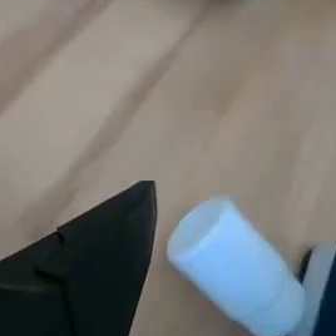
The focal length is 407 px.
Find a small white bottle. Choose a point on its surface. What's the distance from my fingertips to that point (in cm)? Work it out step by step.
Where the fingertips would meet: at (260, 196), depth: about 10.9 cm
Small white bottle: at (232, 269), depth: about 18.9 cm
Forward = object depth - fingertip depth = 18.9 - 10.9 = 8.0 cm
Right of the fingertips: about -0.5 cm
Down from the fingertips: about 4.8 cm
Straight-line distance = sqrt(forward^2 + right^2 + down^2) = sqrt(8.0^2 + (-0.5)^2 + 4.8^2) = 9.3 cm
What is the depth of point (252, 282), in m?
0.194
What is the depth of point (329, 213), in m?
0.279
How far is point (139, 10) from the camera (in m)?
0.228
